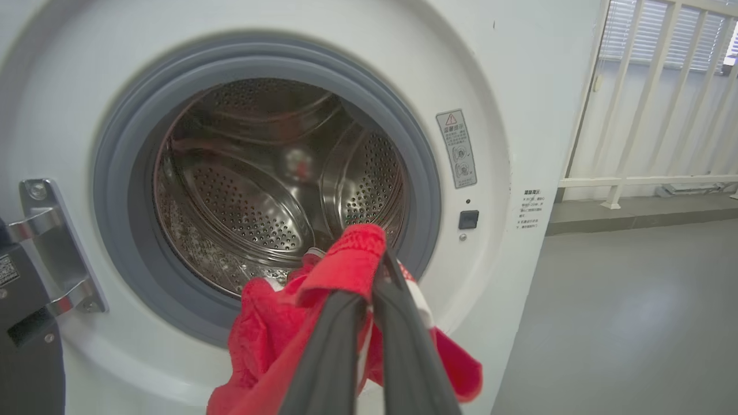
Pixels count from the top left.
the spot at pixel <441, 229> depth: 320 mm
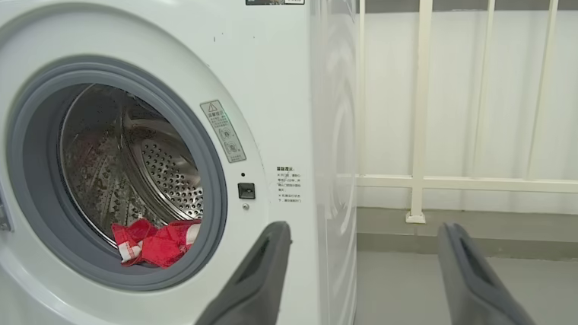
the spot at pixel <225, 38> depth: 456 mm
